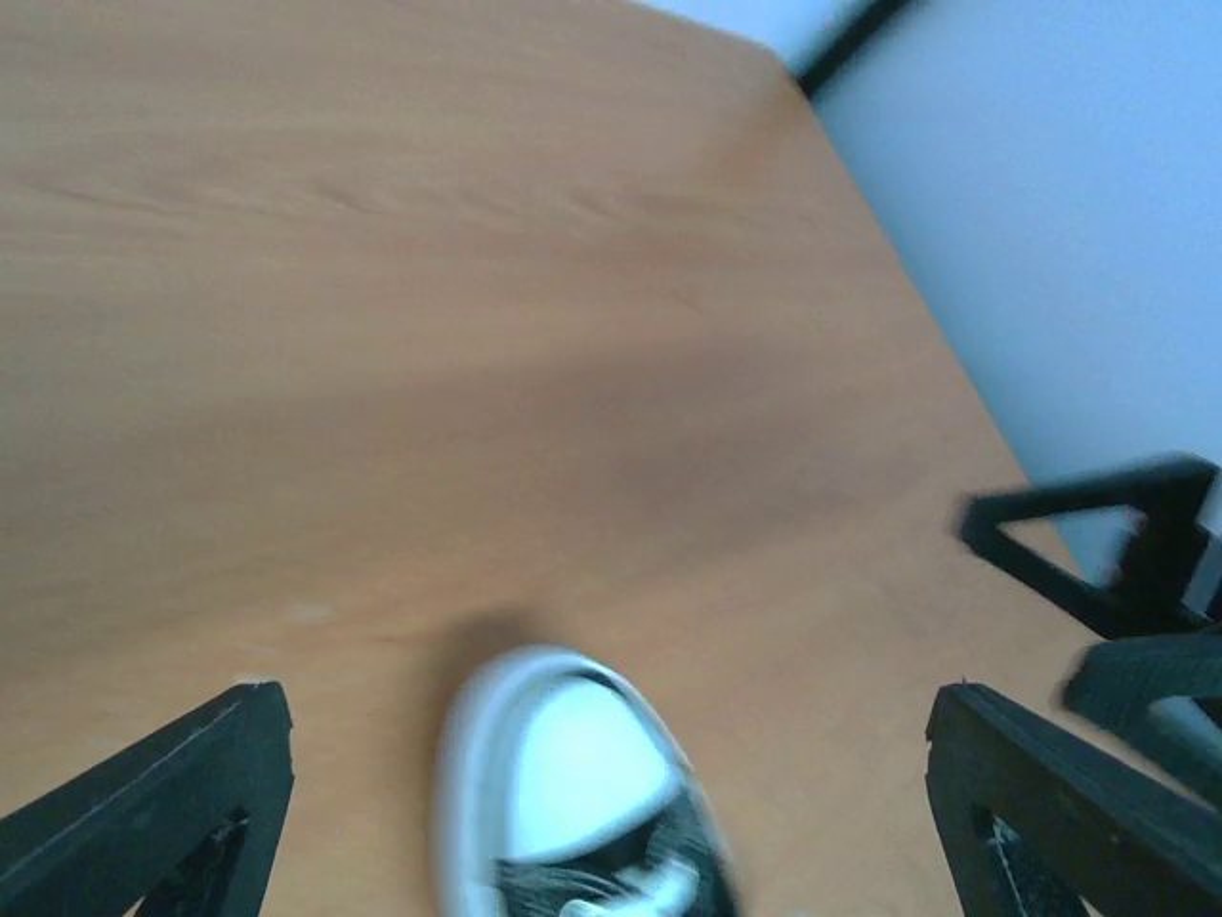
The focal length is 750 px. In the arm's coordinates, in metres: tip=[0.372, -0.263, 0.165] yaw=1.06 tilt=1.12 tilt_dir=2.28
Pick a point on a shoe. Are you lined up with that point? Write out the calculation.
Shoe: at (569, 801)
Spot straight below the gripper: (284, 838)
Offset right in the picture ≈ 0.066 m
Offset up in the picture ≈ 0.012 m
Picture right, in the arm's axes = (cos(yaw), sin(yaw)) = (cos(1.06), sin(1.06)) = (0.489, 0.872)
Picture up, in the arm's axes = (-sin(yaw), cos(yaw)) = (-0.872, 0.489)
Move = offset right × picture right + offset up × picture up = 0.066 × (0.489, 0.872) + 0.012 × (-0.872, 0.489) = (0.022, 0.063) m
Goal = tip + move = (0.372, -0.263) + (0.022, 0.063) = (0.394, -0.200) m
Distance to move = √(0.022² + 0.063²) = 0.067 m
Lined up (within 0.02 m)? 0.067 ≥ 0.02, so no
